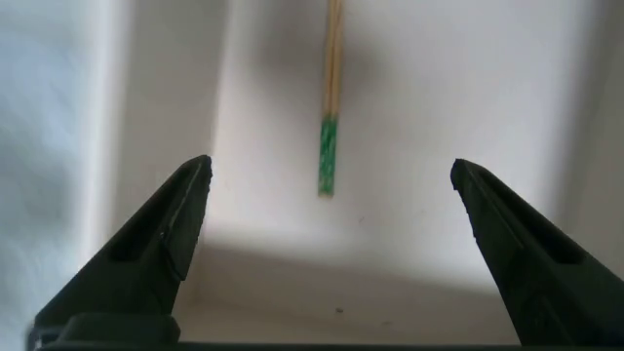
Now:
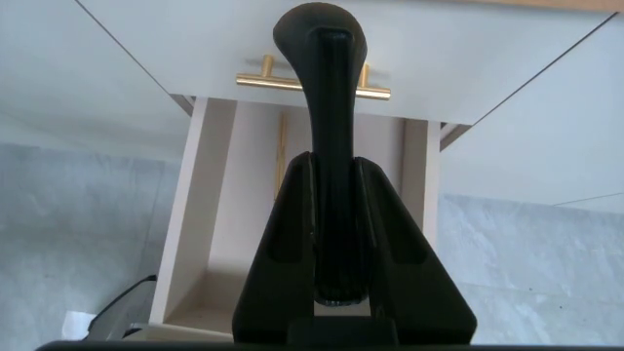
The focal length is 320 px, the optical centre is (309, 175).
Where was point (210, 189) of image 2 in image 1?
[192, 103]
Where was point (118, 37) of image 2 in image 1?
out of view
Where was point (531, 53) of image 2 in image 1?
out of view
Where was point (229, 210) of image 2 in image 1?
[238, 142]
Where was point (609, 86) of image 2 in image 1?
out of view
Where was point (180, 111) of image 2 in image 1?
out of view
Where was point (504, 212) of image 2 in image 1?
out of view
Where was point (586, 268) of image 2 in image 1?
out of view
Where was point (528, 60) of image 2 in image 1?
out of view
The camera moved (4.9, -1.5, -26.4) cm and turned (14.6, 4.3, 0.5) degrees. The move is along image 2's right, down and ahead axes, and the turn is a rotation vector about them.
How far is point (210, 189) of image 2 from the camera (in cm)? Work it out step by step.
In image 1: (192, 103)
Lens distortion: small
With the camera's turn undone = (192, 103) rotated by (-14.6, -4.3, -0.5) degrees = (167, 186)
Shift in x = 167 - 210 = -43 px
Pixels from centre = 167 - 309 = -142 px
Depth = (focal length * move right - pixels from centre * move ahead) / shift = (320 * 4.9 - (-142) * (-26.4)) / (-43) = (1568 - 3748.8) / (-43) = -2180.8 / (-43) = 50.7 cm
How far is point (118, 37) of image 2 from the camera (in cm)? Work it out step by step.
In image 1: out of view, so can't triangulate
Depth ~ 29.9 cm
